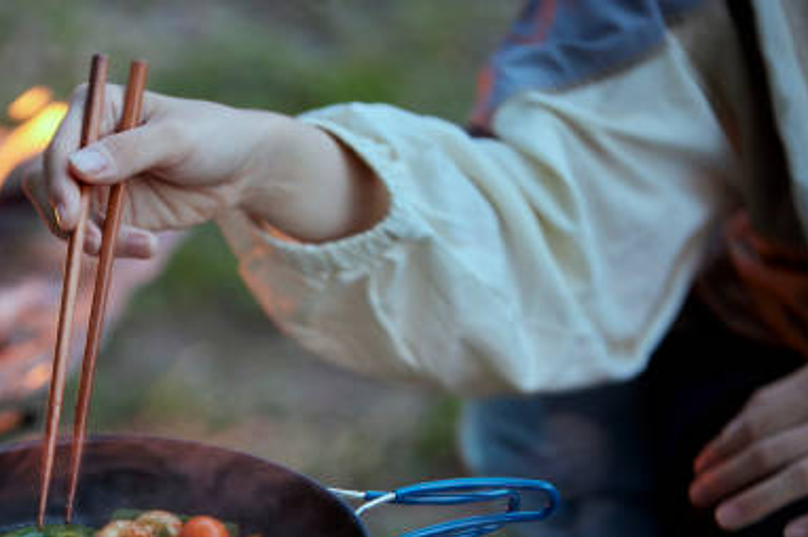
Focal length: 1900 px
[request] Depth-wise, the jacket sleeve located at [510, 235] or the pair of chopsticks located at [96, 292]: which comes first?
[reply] pair of chopsticks
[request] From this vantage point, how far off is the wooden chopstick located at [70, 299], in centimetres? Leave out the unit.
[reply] 78.4
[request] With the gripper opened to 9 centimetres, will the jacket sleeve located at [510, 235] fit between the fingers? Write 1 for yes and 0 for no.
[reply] 0
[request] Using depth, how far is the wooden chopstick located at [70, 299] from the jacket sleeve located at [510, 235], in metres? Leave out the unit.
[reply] 0.351
